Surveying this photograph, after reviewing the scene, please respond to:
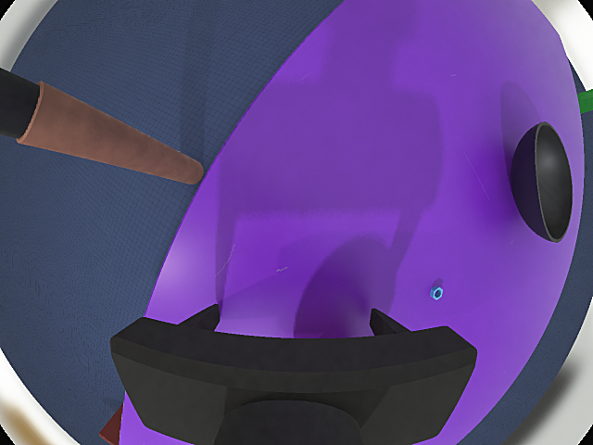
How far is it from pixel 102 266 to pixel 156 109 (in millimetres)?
753

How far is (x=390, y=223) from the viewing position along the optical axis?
149mm

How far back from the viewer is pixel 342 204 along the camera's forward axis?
147mm

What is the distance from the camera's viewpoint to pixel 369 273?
0.492 feet

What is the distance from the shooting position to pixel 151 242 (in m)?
0.759

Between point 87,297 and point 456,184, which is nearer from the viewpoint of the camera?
point 456,184

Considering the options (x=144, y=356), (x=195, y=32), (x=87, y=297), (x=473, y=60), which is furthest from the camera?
(x=87, y=297)

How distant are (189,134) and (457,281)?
89.2 cm

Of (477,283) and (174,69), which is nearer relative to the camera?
(477,283)

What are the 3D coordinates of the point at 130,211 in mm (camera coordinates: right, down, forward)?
(-691, -44, 749)

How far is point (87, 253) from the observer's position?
2.456 feet

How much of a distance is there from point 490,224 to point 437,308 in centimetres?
9.3

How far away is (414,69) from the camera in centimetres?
14.3

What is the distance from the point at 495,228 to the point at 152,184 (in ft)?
3.199

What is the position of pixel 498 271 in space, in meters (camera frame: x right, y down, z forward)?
(0.204, 0.049, 0.156)

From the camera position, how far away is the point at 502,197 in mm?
152

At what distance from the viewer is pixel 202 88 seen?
0.732 metres
